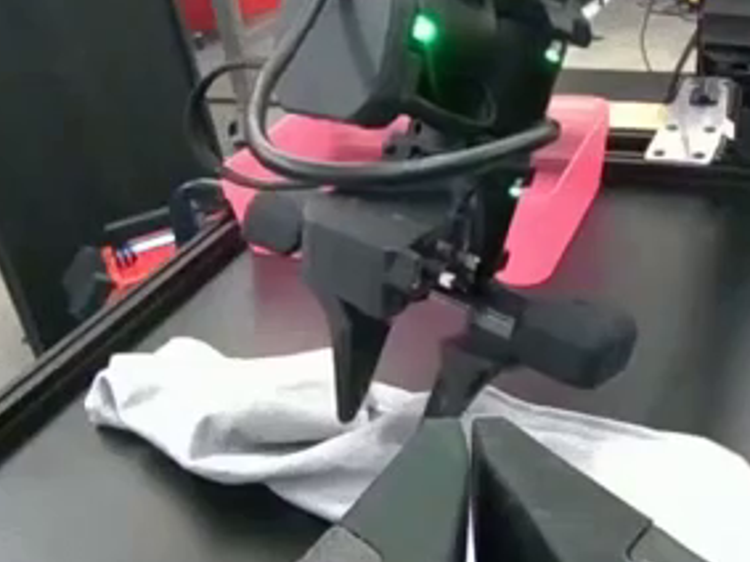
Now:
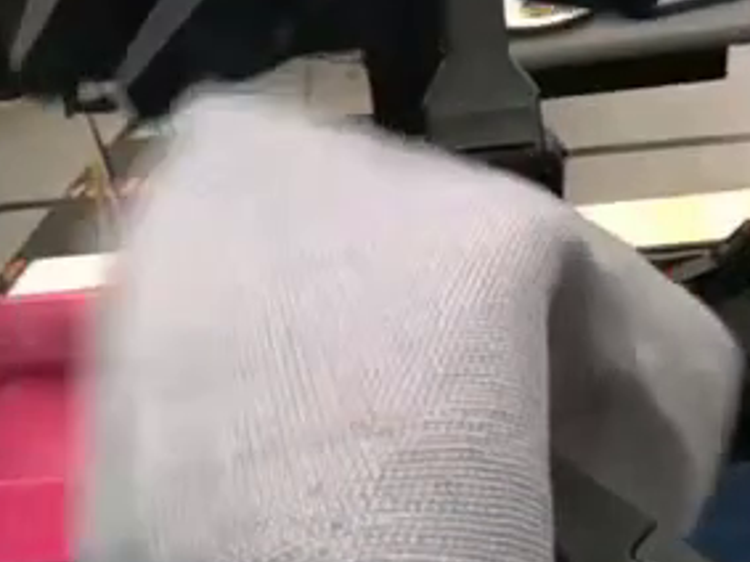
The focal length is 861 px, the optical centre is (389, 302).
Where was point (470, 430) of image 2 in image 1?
moved
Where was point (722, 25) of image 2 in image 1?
out of view
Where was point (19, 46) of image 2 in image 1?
moved
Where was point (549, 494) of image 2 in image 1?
on the gripper
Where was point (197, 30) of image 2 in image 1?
moved
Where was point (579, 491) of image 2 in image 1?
on the gripper
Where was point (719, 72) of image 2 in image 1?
out of view
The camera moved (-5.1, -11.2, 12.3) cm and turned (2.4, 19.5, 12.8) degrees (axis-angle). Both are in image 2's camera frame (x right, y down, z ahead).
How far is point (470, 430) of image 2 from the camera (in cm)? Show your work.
Match in image 1: it moved, so can't triangulate
Estimated depth ≈ 7.4 cm
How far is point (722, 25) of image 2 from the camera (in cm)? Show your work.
Match in image 1: out of view, so can't triangulate
Estimated depth ≈ 88.0 cm
